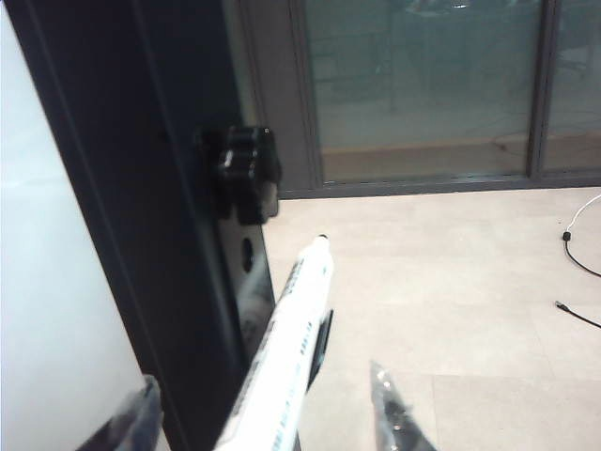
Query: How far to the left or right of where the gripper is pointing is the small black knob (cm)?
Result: 0.3 centimeters left
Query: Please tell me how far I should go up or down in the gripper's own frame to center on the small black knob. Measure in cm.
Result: 4.5 centimeters up
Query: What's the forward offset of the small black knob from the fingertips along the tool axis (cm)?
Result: ~2.1 centimeters
